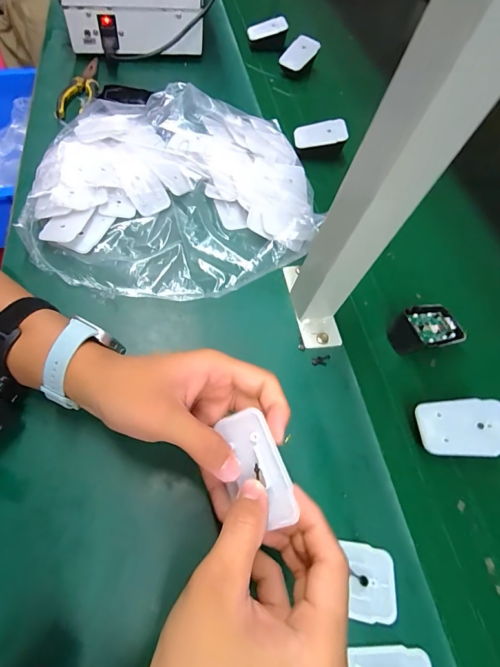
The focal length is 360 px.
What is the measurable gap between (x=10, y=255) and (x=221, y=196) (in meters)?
0.249

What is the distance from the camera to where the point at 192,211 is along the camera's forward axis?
1.422 ft

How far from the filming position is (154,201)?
415mm

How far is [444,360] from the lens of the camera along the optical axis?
0.413 m

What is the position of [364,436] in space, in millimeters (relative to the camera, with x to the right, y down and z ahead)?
(98, 88, 348)

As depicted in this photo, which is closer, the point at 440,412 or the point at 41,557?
the point at 41,557

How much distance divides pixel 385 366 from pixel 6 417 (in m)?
0.348

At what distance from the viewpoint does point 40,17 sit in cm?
95.7

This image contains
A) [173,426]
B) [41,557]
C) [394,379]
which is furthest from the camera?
[394,379]

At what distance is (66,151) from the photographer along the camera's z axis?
15.37 inches

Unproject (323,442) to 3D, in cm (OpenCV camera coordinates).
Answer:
(6.2, 9.3, 34.4)

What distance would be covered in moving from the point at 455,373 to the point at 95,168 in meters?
0.456

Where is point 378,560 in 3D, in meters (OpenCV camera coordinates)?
(0.093, 0.168, 0.307)

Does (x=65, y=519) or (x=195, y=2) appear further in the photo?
(x=195, y=2)

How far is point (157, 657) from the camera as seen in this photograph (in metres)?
0.177

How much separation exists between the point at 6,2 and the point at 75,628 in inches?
60.46

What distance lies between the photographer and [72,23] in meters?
0.490

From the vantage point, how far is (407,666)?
0.935 feet

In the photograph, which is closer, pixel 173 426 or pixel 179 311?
pixel 173 426

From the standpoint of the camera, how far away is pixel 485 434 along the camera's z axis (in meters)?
0.341

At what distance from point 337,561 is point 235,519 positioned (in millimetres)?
55

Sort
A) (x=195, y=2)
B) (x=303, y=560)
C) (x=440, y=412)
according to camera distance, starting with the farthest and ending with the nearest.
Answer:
(x=195, y=2) → (x=440, y=412) → (x=303, y=560)

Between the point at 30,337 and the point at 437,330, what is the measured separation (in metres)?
0.379
